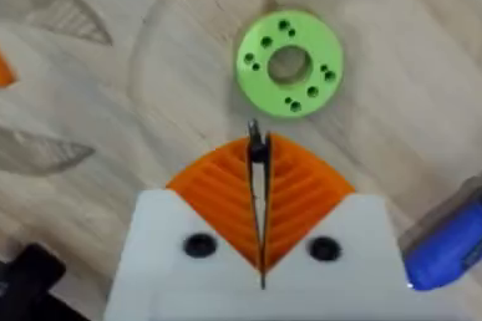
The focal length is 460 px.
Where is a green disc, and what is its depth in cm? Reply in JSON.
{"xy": [288, 97], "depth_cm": 39.1}
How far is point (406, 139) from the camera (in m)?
0.425
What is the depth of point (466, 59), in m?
0.401
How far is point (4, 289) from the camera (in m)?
0.423
